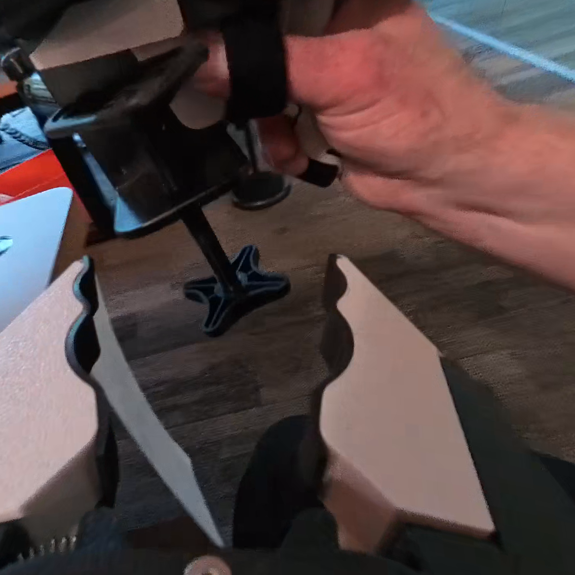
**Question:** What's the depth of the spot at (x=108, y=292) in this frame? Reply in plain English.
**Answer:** The range from the camera to the spot at (x=108, y=292) is 138.6cm.

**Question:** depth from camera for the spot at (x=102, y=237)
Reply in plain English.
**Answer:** The photo places the spot at (x=102, y=237) at a depth of 158.7cm.

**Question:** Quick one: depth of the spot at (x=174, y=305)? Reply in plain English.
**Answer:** The spot at (x=174, y=305) appears at a camera distance of 129.6cm.

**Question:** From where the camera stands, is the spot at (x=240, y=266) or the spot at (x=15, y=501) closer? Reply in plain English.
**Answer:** Of the spot at (x=240, y=266) and the spot at (x=15, y=501), the one in front from the camera's view is the spot at (x=15, y=501).

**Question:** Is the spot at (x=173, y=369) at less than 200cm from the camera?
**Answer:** yes

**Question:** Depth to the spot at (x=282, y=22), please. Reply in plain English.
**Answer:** From the lens, the spot at (x=282, y=22) is about 15.8cm away.

